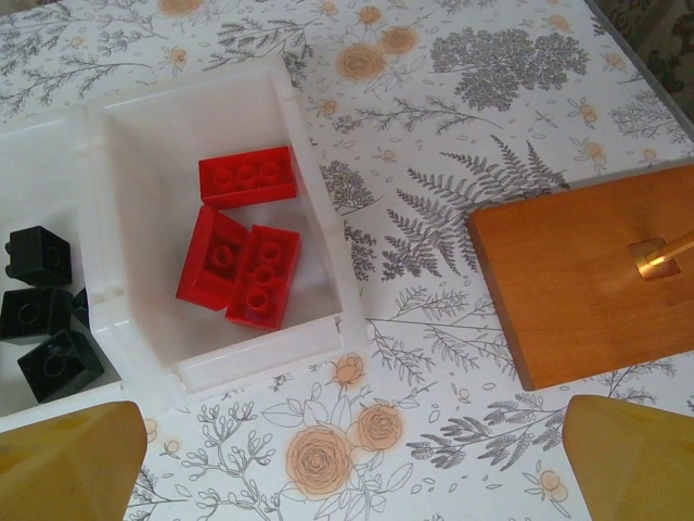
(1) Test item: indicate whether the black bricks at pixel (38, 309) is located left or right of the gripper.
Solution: left
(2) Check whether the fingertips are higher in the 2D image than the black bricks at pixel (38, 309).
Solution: no
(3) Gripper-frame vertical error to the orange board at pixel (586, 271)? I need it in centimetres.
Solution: 5cm down
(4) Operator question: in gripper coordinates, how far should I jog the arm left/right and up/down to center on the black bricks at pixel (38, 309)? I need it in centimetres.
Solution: 19cm left; 7cm down
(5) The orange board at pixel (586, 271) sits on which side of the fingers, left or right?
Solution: right
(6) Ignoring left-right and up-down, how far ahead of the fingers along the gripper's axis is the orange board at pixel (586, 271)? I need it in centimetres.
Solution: 17cm
